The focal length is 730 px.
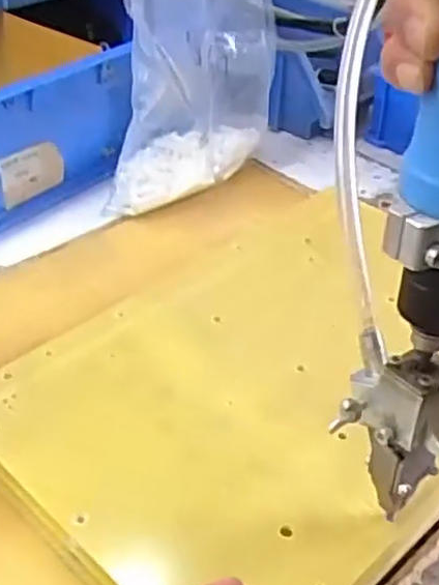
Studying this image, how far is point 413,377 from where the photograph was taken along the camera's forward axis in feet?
0.85

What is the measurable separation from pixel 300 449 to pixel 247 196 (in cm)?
26.4

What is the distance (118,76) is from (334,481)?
0.34m

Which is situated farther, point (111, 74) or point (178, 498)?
point (111, 74)

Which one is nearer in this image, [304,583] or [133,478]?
[304,583]

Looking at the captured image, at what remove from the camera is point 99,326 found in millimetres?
399

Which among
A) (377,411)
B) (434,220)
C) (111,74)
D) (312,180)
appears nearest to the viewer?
(434,220)

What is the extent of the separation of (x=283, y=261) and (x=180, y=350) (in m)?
0.10

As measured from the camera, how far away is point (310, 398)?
363mm

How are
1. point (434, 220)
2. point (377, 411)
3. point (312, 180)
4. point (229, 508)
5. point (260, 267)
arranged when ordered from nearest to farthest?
point (434, 220) < point (377, 411) < point (229, 508) < point (260, 267) < point (312, 180)

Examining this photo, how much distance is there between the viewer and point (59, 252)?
1.645 ft

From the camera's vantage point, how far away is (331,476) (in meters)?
0.32

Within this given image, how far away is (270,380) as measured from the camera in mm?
373

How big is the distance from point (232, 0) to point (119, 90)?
4.04 inches

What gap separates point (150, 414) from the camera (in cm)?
35.2

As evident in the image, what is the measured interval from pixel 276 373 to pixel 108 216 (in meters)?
0.22

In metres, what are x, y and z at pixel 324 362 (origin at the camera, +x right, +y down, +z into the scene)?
(0.055, 0.037, 0.380)

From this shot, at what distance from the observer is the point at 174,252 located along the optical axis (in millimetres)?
501

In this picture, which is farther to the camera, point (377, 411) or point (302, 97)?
point (302, 97)

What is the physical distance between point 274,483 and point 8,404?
13.3 cm

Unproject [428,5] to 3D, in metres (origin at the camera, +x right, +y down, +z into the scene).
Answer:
(0.053, -0.073, 0.187)

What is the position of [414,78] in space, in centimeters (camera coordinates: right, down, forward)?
(5.4, -5.9, 20.1)

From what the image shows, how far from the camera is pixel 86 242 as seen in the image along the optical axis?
0.51 metres
